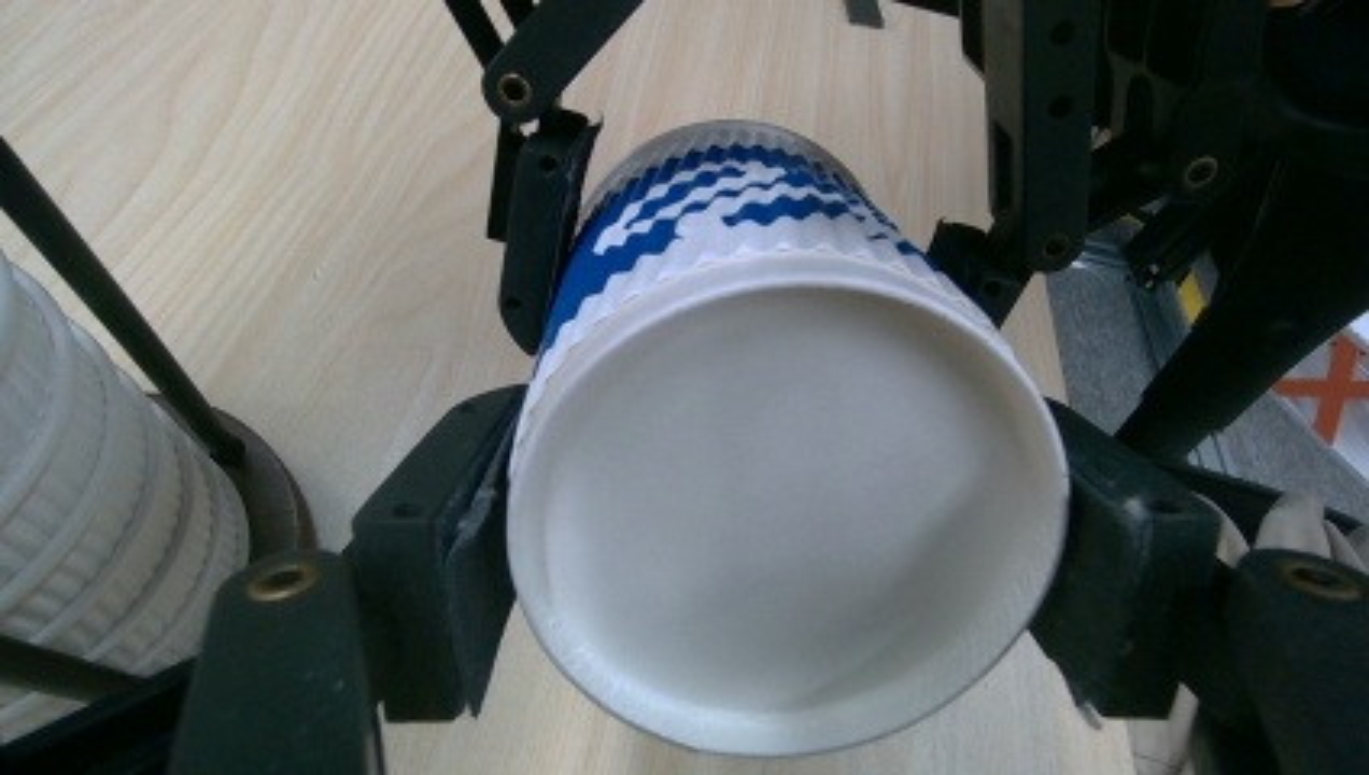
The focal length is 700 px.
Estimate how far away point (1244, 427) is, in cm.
117.5
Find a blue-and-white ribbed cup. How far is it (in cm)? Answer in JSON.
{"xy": [786, 469], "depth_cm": 7.2}
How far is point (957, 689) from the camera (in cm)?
7.6
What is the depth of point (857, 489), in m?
0.073
